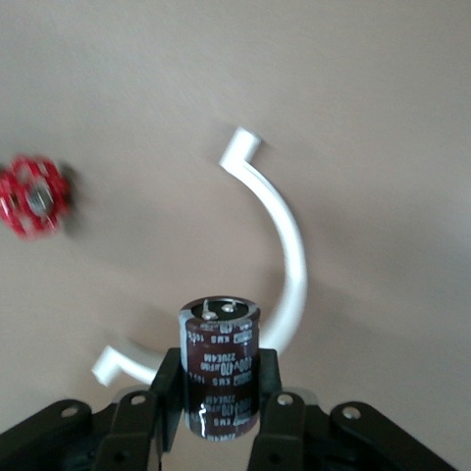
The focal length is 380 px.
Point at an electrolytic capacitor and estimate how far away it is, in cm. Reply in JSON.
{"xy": [220, 358], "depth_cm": 12.9}
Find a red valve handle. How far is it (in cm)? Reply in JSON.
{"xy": [30, 196], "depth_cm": 22.5}
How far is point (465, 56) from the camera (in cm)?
21.4
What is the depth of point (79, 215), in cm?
26.4
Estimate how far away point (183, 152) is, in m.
0.246
